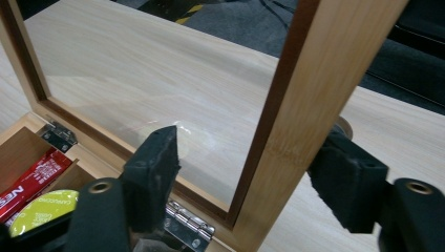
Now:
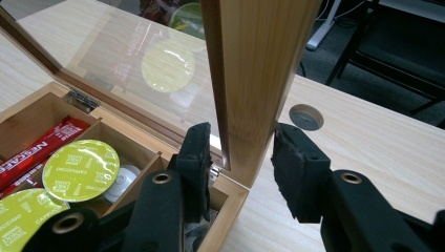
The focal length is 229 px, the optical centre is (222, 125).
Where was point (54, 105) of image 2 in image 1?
[32, 139]
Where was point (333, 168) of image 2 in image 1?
hidden
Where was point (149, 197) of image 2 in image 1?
on the gripper
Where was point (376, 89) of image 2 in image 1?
[418, 66]
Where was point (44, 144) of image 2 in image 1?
[20, 189]
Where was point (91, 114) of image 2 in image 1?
[67, 154]
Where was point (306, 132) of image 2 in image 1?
hidden
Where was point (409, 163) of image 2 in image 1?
out of view
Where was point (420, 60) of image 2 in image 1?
out of view
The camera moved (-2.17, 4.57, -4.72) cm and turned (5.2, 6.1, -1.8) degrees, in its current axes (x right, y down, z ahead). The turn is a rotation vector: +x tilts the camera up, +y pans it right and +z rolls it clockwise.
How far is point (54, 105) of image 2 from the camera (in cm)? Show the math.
Same point in image 1: (32, 139)
Lens distortion: small
Corrected for the turn = (32, 139) rotated by (-5.2, -6.1, 1.8) degrees = (-16, 156)
Shift in x = -16 - 54 = -70 px
Pixels from centre = -16 - 222 = -238 px
Depth = (focal length * move right - pixels from centre * move ahead) / shift = (229 * (-2.17) - (-238) * (-4.72)) / (-70) = (-496.93 - 1123.36) / (-70) = -1620.29 / (-70) = 23.1 cm
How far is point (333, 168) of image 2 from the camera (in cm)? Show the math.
Same point in image 1: hidden, so can't triangulate
Depth ≈ 27.9 cm
